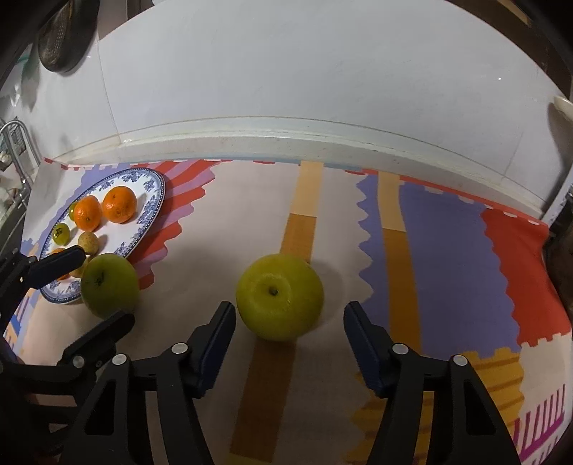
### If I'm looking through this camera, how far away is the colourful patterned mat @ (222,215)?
~20 centimeters.

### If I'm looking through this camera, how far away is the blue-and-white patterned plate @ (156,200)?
~20 centimeters.

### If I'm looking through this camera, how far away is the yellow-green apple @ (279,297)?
~10 centimeters.

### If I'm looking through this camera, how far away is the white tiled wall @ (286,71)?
~17 centimeters.

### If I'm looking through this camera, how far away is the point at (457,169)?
~20 centimeters.

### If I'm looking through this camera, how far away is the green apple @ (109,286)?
~11 centimeters.

